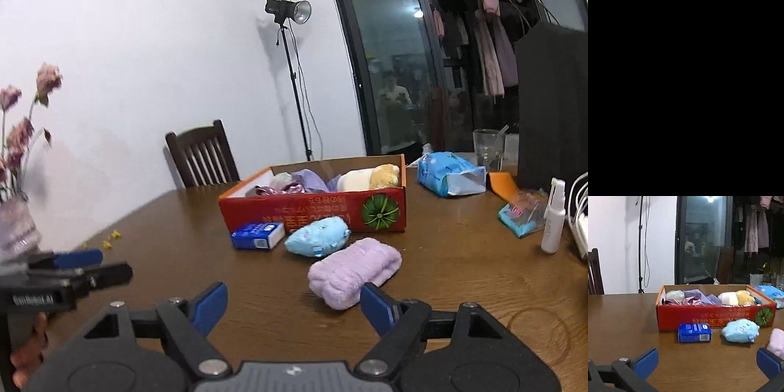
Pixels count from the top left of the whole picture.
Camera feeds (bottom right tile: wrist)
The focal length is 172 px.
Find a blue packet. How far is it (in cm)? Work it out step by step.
Location: (695, 332)
Edge pixels: (677, 333), (711, 332)
Span in pixels = sqrt((711 - 677)**2 + (333 - 332)**2) = 34 px
Physical span ~ 7.4 cm
Depth = focal length * physical span / span in pixels = 172 * 7.4 / 34 = 37.4 cm
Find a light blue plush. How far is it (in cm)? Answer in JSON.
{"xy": [741, 332], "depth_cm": 36.7}
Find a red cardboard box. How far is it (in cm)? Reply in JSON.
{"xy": [716, 316], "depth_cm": 42.0}
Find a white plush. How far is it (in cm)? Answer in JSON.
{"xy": [727, 298], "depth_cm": 53.2}
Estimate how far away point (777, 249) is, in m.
3.107
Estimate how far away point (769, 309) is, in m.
0.444
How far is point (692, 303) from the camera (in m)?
0.500
